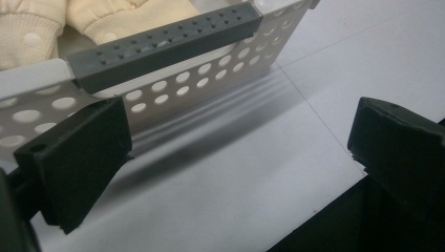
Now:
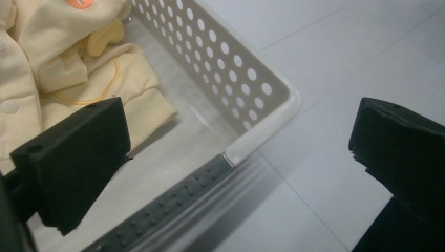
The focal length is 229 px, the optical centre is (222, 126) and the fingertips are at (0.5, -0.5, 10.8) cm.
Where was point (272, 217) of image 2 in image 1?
[287, 130]
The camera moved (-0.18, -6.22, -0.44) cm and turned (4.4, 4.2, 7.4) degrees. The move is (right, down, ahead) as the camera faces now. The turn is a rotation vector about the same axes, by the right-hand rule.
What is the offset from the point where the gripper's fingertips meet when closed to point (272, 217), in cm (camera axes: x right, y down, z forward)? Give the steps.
Same point in image 1: (287, 130)
Lens distortion: small
Corrected for the turn = (287, 130) rotated by (-4.4, -4.2, -7.4) degrees = (270, 140)
Shift in y = 140 - 217 = -77 px
Pixels from centre = 140 - 126 = 14 px
Depth = (focal length * move down - pixels from centre * move ahead) / shift = (229 * (-6.22) - 14 * (-0.44)) / (-77) = (-1424.38 - (-6.16)) / (-77) = -1418.22 / (-77) = 18.4 cm
Right of the camera = (x - centre x) * depth / focal length = (272 - 222) * 18.4 / 229 = 4.0 cm
Down from the camera = (y - centre y) * depth / focal length = (217 - 126) * 18.4 / 229 = 7.3 cm
From the fingertips = (right, down, depth) - fingertips = (4.0, 7.3, 18.4) - (0.5, -0.5, 10.8) = (3.5, 7.8, 7.6) cm
Between the fingers? no
